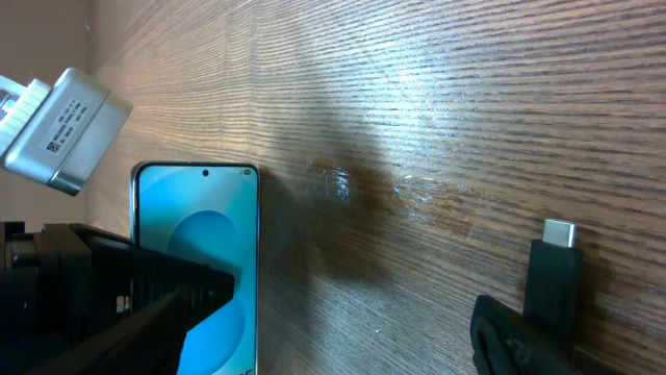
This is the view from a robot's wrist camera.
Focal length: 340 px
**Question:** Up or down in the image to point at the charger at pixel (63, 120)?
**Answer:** up

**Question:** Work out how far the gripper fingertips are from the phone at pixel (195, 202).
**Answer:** around 4.1 in

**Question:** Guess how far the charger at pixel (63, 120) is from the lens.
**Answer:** around 4.4 in

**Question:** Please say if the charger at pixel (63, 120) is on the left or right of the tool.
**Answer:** left

